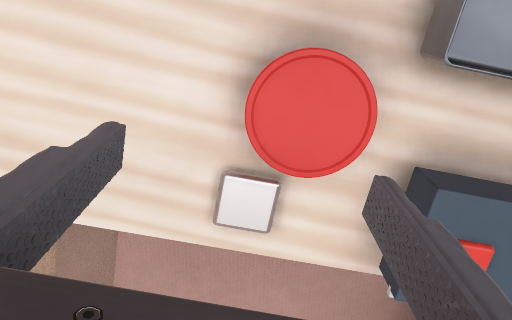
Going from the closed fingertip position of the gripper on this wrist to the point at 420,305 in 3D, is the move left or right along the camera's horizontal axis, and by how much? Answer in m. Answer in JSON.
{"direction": "right", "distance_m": 0.061}

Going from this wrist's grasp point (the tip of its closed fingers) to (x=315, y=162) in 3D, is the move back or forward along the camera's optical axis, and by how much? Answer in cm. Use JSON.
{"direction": "forward", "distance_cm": 12.0}

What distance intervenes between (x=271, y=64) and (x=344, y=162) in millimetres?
99

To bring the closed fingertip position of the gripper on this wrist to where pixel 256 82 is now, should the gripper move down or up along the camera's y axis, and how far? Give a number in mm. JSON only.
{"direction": "up", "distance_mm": 65}

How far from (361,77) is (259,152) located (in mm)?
98

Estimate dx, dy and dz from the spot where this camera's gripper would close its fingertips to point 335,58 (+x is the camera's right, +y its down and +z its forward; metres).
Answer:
(0.063, -0.081, 0.090)

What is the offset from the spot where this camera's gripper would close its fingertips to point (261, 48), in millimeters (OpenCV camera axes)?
(9, -103, 141)

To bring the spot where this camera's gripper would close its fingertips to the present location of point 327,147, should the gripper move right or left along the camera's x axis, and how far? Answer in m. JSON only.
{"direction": "right", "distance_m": 0.062}

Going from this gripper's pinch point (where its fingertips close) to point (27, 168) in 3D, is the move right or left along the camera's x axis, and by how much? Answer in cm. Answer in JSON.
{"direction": "left", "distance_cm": 7.3}

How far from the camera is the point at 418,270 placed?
145 millimetres

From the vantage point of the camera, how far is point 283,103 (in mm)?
311

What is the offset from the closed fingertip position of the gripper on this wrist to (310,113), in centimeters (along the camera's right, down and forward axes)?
(4.7, -4.2, 10.6)

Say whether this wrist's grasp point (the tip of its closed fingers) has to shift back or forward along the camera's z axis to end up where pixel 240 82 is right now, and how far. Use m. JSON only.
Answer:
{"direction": "forward", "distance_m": 0.151}

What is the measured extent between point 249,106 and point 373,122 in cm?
9.8

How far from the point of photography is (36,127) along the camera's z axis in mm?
373

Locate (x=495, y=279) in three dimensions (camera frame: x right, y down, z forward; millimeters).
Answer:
(206, 103, 343)

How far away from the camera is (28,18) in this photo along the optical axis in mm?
340

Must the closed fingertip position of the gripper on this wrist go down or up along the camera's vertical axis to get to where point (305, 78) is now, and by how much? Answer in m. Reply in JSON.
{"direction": "up", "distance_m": 0.068}

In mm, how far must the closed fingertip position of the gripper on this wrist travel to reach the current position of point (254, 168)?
179

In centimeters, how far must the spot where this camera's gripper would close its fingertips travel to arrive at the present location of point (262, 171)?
18.1
